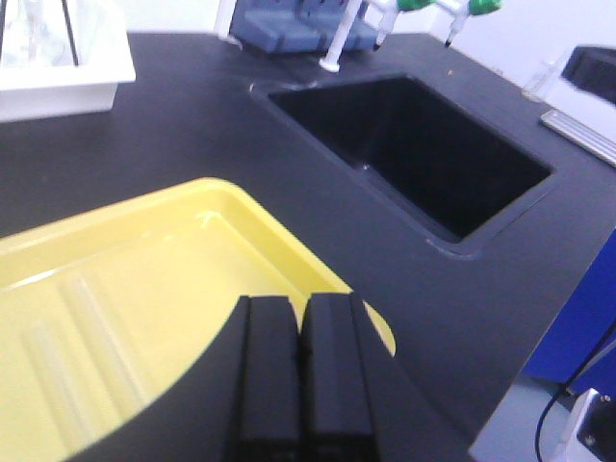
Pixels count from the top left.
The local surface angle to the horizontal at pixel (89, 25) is 83°.
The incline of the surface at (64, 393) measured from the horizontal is 1°.
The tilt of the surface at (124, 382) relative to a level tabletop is 1°.
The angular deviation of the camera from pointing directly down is 52°.
